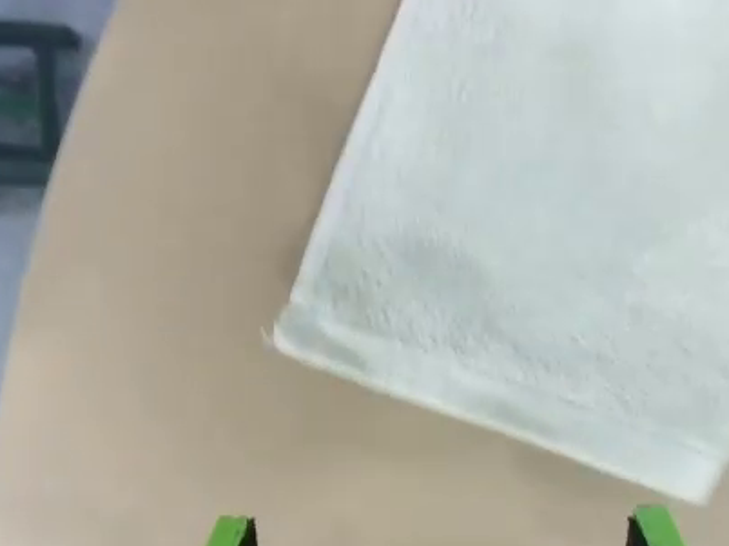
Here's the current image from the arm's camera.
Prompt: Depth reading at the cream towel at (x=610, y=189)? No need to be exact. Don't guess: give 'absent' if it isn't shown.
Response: 23cm

